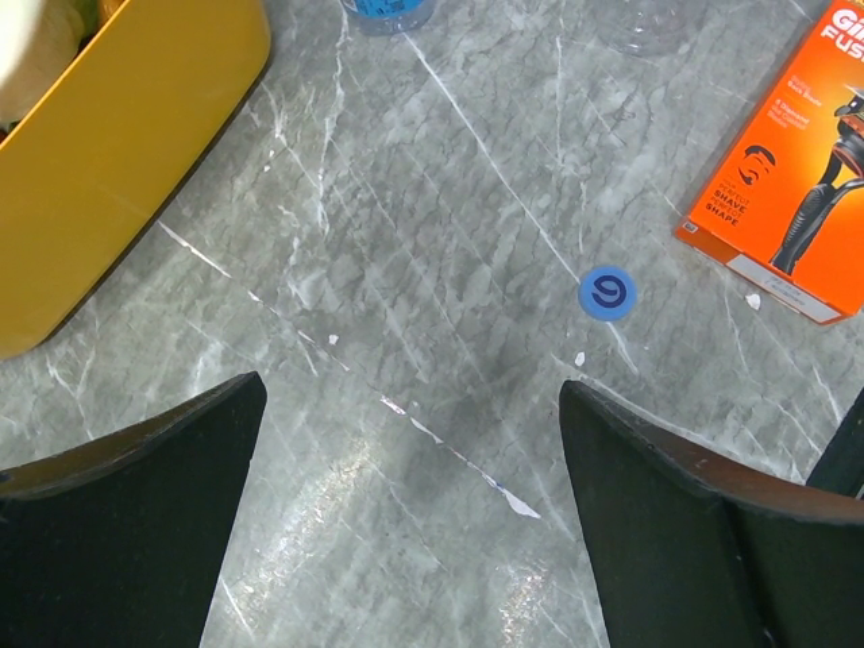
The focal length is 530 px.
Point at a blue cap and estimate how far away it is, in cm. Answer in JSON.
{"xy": [608, 290], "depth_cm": 29.9}
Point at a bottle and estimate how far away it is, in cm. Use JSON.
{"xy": [385, 20], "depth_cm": 34.0}
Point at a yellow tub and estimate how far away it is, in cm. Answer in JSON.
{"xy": [112, 138], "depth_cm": 25.9}
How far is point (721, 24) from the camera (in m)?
0.34
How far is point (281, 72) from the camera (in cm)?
35.2
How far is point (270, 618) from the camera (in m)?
0.28
